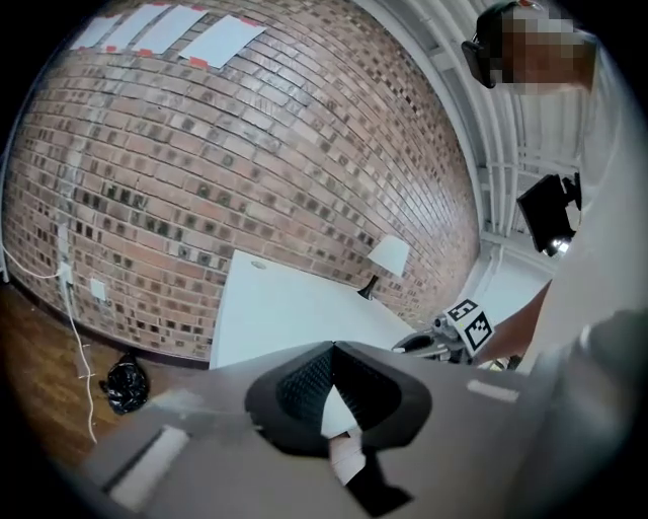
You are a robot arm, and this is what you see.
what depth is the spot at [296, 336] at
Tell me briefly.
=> About 285 millimetres from the camera.
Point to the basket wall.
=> I don't see any basket wall in this image.
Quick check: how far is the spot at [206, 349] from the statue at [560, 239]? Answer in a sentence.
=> I don't see any statue in this image.
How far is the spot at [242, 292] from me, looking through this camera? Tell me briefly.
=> About 324 millimetres from the camera.
